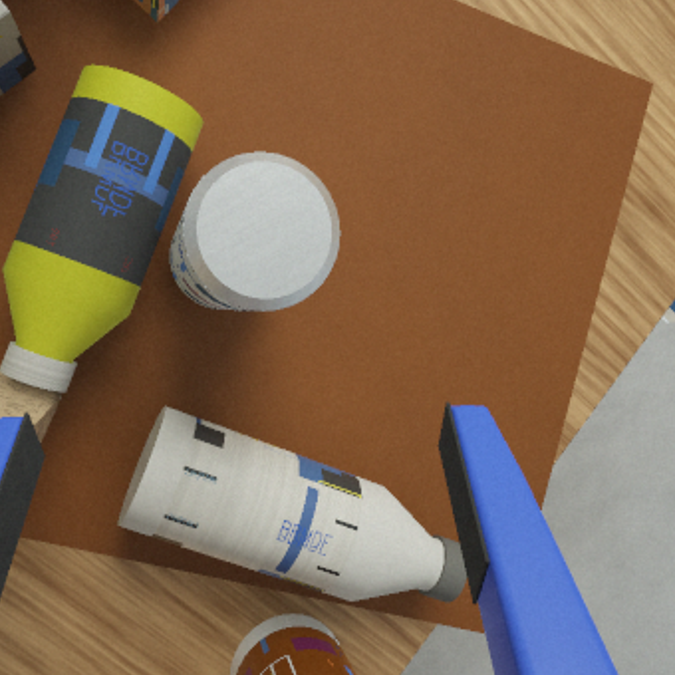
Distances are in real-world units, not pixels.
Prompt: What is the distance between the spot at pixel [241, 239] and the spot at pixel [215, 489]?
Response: 5.0 inches.

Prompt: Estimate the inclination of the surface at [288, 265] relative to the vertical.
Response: 90 deg.

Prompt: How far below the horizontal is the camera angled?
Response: 74 deg.

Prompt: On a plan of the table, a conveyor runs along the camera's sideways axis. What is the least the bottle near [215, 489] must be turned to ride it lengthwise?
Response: 22 deg.

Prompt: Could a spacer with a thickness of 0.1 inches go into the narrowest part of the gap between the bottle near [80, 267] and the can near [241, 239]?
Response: Yes.

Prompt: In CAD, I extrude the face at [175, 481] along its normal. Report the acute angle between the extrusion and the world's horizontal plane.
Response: 83 deg.

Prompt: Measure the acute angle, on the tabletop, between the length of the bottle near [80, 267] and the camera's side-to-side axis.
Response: 69 deg.

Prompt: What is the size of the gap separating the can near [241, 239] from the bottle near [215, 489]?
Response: 2.0 inches.

